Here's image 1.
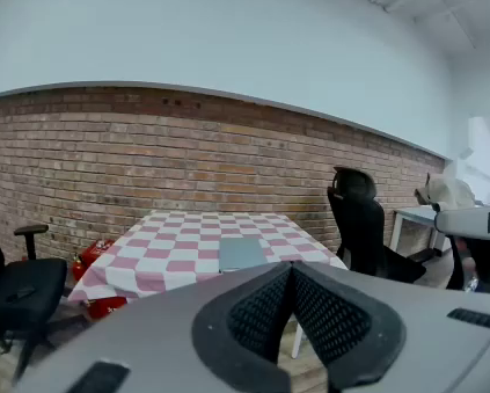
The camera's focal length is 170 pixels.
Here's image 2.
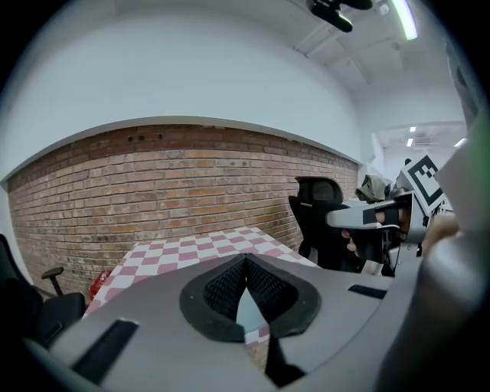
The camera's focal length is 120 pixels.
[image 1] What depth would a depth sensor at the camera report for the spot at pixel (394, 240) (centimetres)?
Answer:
139.7 centimeters
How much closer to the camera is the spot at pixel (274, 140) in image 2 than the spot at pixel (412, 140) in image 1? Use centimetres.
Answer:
23.3 centimeters
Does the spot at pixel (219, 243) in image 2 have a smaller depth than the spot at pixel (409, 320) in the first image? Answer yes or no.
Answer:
no
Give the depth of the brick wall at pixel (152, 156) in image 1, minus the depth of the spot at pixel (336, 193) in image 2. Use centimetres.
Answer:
45.1 centimeters
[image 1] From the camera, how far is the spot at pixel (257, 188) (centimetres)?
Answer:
109.2 centimeters
